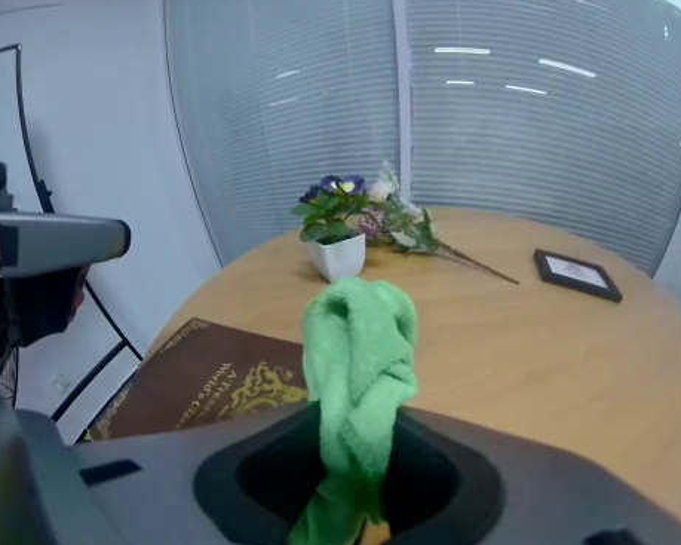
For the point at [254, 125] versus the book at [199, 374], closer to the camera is the book at [199, 374].
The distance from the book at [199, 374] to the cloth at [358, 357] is 14.3 cm.
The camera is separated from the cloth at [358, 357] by 9.1 cm.
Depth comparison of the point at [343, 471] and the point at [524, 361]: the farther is the point at [524, 361].
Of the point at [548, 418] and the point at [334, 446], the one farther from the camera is the point at [548, 418].
